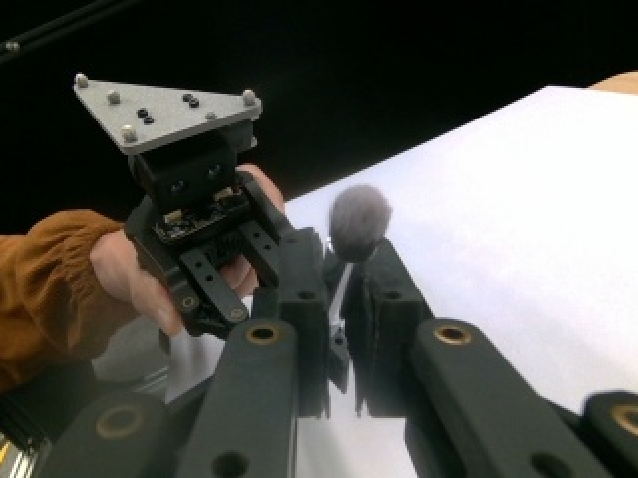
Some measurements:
What is the distance between point column 252, row 72 and point column 567, row 40, measured point to point? (Unit: inches) Digits only.

25.1

What depth does the camera see point column 563, row 275 at? (Unit: inches) Digits only.

11.1

Compute the depth of point column 144, row 154 in camera coordinates. (Unit: inches) Digits only.

7.6

Report the point-to-point distance between point column 569, row 214 and point column 563, row 275. (Unit: inches) Digits only.

2.8

Camera-wise, point column 54, row 341 or point column 567, row 40, which is closer?

point column 54, row 341

In terms of depth, which comes first from the camera: point column 429, row 355 or point column 252, row 72?

point column 429, row 355

